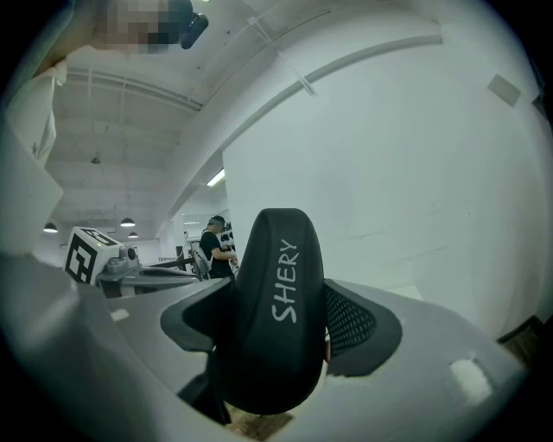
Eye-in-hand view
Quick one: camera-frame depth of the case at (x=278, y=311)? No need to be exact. 8cm
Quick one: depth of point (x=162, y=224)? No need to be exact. 372cm
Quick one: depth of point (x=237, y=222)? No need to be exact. 108cm
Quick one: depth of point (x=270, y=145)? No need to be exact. 84cm
